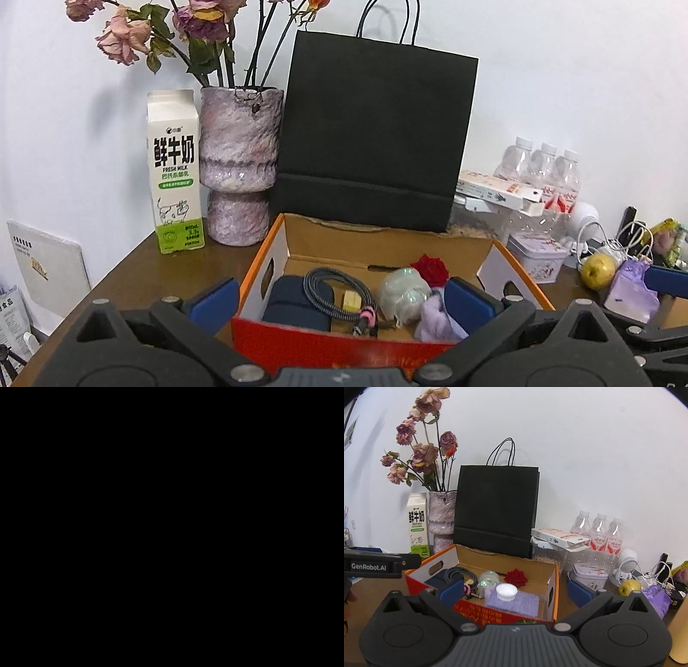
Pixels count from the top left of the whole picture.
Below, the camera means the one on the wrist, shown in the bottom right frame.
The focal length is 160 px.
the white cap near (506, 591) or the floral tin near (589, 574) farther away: The floral tin.
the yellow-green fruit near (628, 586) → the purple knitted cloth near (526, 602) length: 0.310m.
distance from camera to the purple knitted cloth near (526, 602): 0.298m.
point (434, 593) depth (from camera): 0.089m.
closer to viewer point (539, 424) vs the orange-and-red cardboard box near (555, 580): The orange-and-red cardboard box near (555, 580).
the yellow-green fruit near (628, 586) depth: 0.365m.
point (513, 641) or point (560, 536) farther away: Point (560, 536).
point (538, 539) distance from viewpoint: 0.461m.
